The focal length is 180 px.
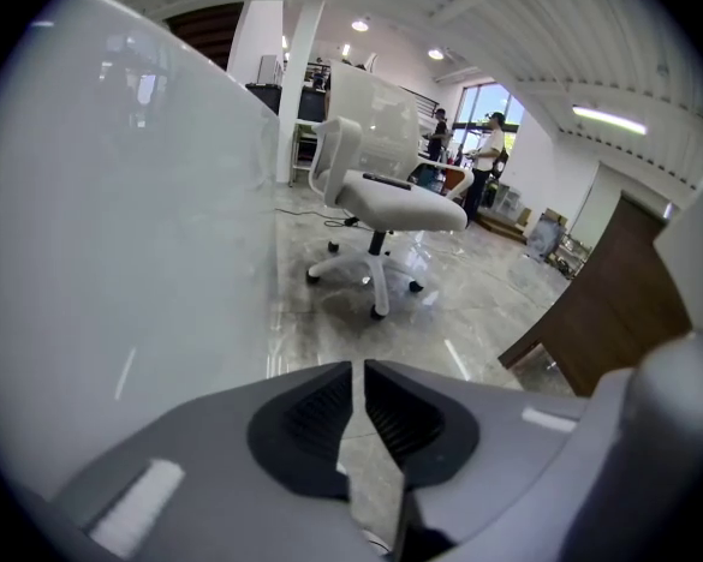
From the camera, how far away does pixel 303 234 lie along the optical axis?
3.546 feet

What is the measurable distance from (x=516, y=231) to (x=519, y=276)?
2.955 m

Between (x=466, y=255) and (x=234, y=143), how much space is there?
173.8 centimetres

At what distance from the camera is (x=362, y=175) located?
19.88 inches

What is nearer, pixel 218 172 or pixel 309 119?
pixel 218 172

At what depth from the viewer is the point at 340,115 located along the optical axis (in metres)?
0.507

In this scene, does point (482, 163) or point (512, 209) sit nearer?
point (482, 163)

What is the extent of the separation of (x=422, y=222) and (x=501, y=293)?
1073 millimetres

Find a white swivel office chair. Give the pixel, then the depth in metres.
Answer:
(387, 198), 0.394 metres

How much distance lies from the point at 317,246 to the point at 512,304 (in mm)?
1319

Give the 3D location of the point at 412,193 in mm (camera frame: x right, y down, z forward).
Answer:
(172, -245, 461)

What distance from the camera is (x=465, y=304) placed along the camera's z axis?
0.863 meters

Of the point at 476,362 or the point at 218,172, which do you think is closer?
the point at 218,172

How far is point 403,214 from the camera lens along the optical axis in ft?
1.328

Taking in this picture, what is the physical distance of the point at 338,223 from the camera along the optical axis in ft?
4.339

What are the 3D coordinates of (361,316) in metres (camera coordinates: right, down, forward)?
(0.036, 0.134, 0.671)

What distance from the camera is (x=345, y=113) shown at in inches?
20.16

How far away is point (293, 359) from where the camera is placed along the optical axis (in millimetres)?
491
